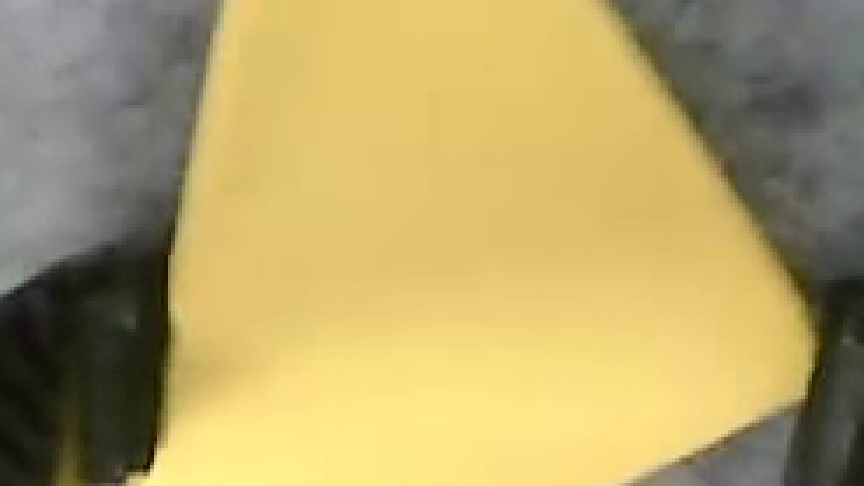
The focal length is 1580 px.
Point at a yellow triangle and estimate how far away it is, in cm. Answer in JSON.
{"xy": [480, 291], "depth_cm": 11.1}
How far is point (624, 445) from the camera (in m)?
0.121
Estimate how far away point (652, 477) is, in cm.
12.5
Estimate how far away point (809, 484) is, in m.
0.114
